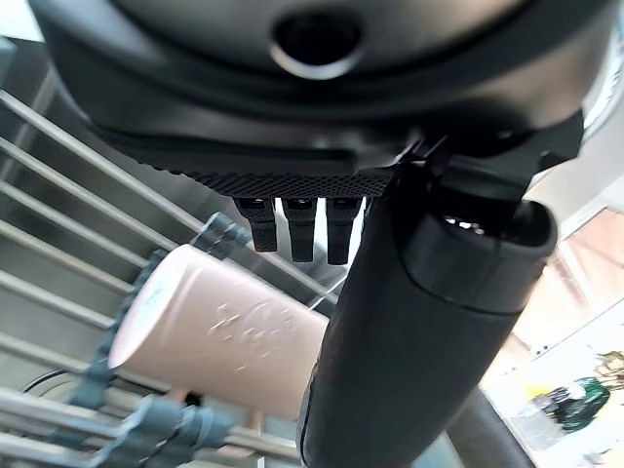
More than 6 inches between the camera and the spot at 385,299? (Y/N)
N.
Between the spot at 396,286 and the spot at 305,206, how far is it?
About 3.4 inches.
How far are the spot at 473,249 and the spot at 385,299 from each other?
About 1.0 inches.
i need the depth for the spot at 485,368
About 3.0 inches.
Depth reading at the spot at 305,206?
About 5.8 inches.
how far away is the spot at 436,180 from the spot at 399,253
About 0.7 inches.
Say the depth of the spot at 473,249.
About 2.4 inches.
